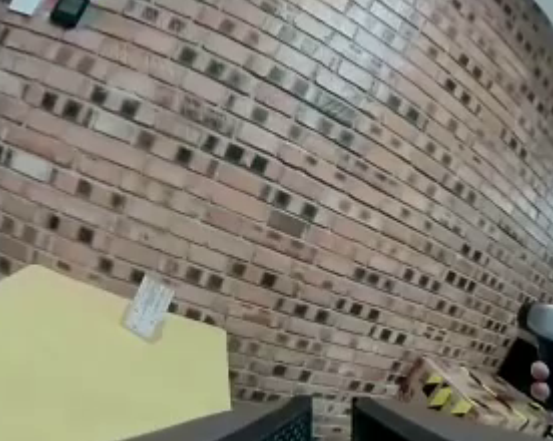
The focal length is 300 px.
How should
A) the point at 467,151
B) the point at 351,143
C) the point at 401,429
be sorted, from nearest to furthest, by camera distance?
1. the point at 401,429
2. the point at 351,143
3. the point at 467,151

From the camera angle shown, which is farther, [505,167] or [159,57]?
[505,167]

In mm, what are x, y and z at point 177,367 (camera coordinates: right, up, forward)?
(-234, -328, 634)

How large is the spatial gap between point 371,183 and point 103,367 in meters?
0.860

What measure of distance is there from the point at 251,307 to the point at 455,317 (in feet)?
2.810

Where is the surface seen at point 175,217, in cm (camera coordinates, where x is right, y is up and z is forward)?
(-28.1, 1.1, 83.9)

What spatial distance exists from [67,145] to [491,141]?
55.10 inches

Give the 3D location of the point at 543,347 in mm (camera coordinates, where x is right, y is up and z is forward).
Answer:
(226, -105, 182)

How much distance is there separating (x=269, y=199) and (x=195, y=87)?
0.368 meters

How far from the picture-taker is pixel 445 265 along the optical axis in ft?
3.365

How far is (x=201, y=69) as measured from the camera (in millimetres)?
788

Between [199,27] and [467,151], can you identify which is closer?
[199,27]

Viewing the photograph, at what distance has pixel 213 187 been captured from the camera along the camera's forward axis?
844 millimetres

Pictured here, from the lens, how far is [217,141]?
0.827 meters

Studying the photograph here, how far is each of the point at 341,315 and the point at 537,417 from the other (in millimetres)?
971

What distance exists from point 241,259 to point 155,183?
321 mm

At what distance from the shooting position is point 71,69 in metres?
0.727

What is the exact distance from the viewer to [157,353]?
2.163ft

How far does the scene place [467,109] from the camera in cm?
93.6

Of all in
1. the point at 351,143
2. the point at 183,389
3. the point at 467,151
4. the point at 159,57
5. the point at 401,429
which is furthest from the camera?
the point at 467,151

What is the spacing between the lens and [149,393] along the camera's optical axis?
0.519 metres

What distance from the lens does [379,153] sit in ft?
2.985
